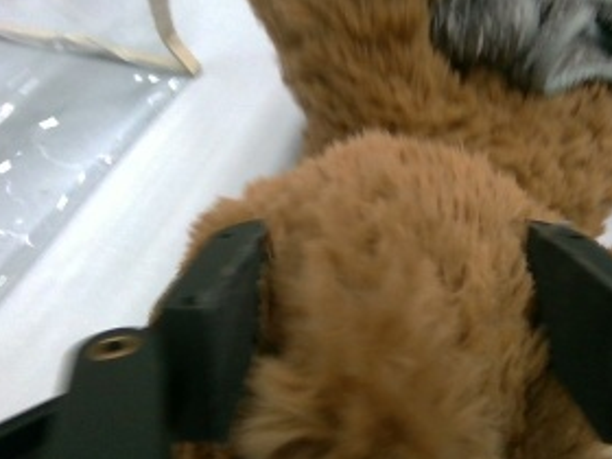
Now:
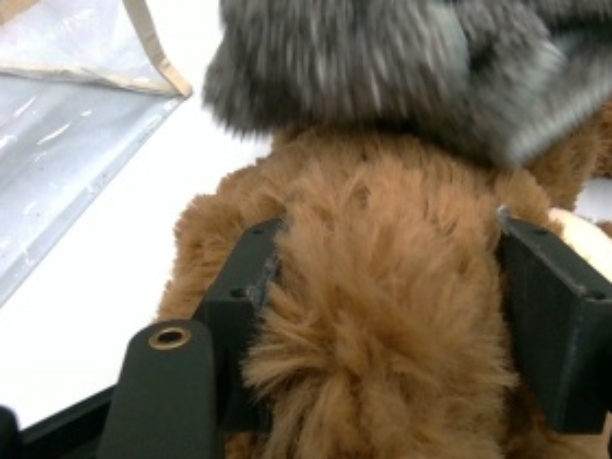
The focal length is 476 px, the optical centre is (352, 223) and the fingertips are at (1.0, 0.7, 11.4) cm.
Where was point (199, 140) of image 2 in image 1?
[213, 124]
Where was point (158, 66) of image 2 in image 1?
[166, 40]
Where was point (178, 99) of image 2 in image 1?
[186, 77]
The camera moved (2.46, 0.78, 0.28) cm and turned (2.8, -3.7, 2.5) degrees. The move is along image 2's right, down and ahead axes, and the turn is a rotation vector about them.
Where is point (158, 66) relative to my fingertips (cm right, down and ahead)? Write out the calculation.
In image 1: (166, 40)
Lens distortion: small
Corrected for the turn = (166, 40) rotated by (-2.8, 3.7, -2.5) degrees = (196, 77)
Parallax in x = 196 - 158 = 38 px
Pixels from centre = 196 - 352 = -156 px
Depth = (focal length · move right - pixels from centre · move ahead) / parallax = (476 · 2.46 - (-156) · 0.28) / 38 = (1170.96 - (-43.68)) / 38 = 1214.64 / 38 = 32.0 cm
Right of the camera = (x - centre x) · depth / focal length = (158 - 352) · 32.0 / 476 = -13.0 cm
Down from the camera = (y - centre y) · depth / focal length = (66 - 223) · 32.0 / 476 = -10.6 cm
From the fingertips = (right, down, depth) - fingertips = (-13.0, -10.6, 32.0) - (1.0, 0.7, 11.4) = (-14.0, -11.3, 20.6) cm
Would the fingertips close on that exact spot? no
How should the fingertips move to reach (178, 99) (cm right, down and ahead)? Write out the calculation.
In image 1: (186, 77)
Lens distortion: small
Corrected for the turn = (186, 77) rotated by (-2.8, 3.7, -2.5) degrees = (216, 111)
Parallax in x = 216 - 178 = 38 px
Pixels from centre = 216 - 352 = -136 px
Depth = (focal length · move right - pixels from centre · move ahead) / parallax = (476 · 2.46 - (-136) · 0.28) / 38 = (1170.96 - (-38.08)) / 38 = 1209.04 / 38 = 31.8 cm
Right of the camera = (x - centre x) · depth / focal length = (178 - 352) · 31.8 / 476 = -11.6 cm
Down from the camera = (y - centre y) · depth / focal length = (99 - 223) · 31.8 / 476 = -8.3 cm
From the fingertips = (right, down, depth) - fingertips = (-11.6, -8.3, 31.8) - (1.0, 0.7, 11.4) = (-12.6, -9.0, 20.4) cm
Would the fingertips close on that exact spot? no
